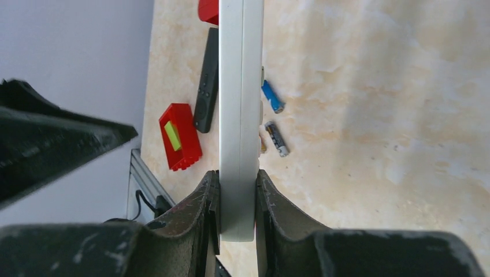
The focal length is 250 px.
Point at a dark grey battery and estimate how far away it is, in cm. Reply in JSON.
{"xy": [277, 138], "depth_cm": 27.4}
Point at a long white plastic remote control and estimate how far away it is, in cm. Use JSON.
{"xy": [239, 86], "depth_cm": 11.1}
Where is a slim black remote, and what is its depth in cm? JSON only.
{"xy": [205, 87], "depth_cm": 36.7}
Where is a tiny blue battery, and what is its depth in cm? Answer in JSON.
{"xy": [273, 96], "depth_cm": 27.4}
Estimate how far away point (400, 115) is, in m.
0.187
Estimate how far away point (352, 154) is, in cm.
21.7
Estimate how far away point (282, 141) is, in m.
0.273
